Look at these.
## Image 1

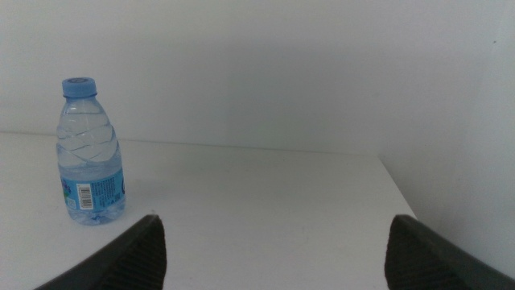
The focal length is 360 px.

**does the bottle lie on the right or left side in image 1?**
Left

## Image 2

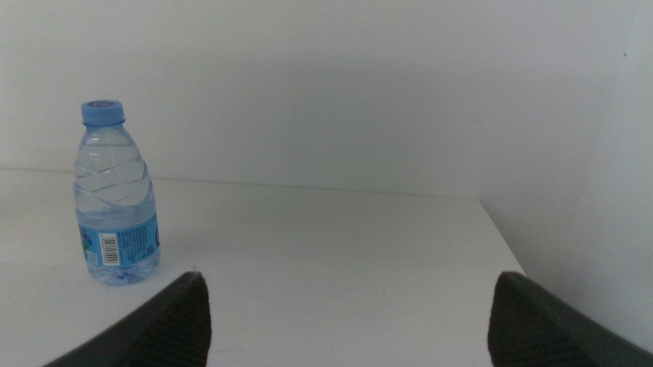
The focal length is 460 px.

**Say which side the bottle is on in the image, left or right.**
Left

